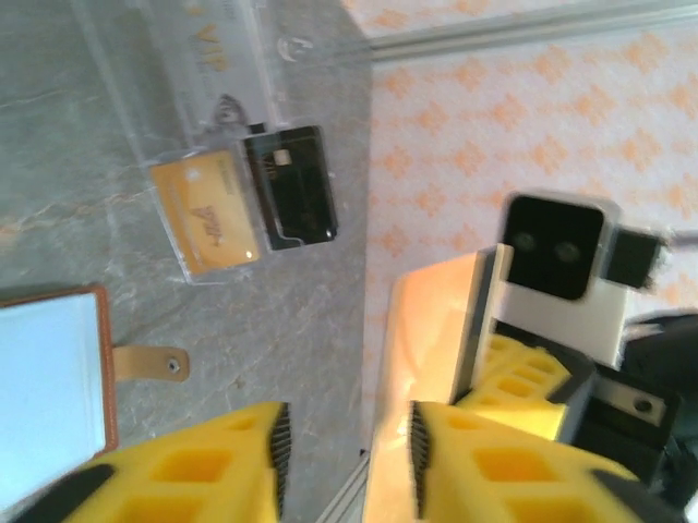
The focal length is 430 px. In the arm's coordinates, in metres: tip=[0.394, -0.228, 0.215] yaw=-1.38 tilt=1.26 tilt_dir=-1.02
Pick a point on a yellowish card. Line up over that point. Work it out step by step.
Yellowish card: pixel (200, 191)
Where the gripper would land: left of the picture
Error right in the picture ≈ 0.164 m
Error up in the picture ≈ 0.063 m
Picture right, in the arm's axes = (cos(yaw), sin(yaw)) = (cos(-1.38), sin(-1.38)) = (0.190, -0.982)
Picture up, in the arm's axes = (-sin(yaw), cos(yaw)) = (0.982, 0.190)
Move = error right × picture right + error up × picture up = 0.164 × (0.190, -0.982) + 0.063 × (0.982, 0.190) = (0.093, -0.149) m
Goal = tip + move = (0.394, -0.228) + (0.093, -0.149) = (0.487, -0.377) m
Length of the move = √(0.093² + (-0.149)²) = 0.176 m
Lined up before moving (within 0.02 m)? 0.176 ≥ 0.02, so no
